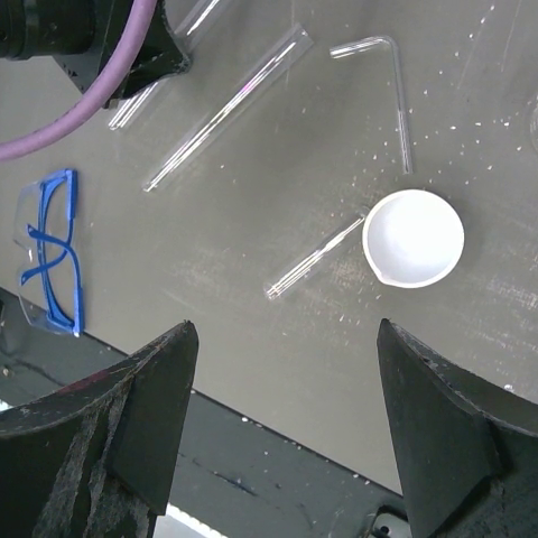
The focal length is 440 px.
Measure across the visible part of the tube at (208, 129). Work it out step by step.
True size ≈ 18.1 cm
Opposite edges: (147, 191), (305, 33)
Size in the image = sqrt((305 - 147)^2 + (191 - 33)^2) = 223 px
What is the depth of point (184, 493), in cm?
40.2
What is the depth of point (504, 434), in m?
0.063
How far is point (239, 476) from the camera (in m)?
0.382
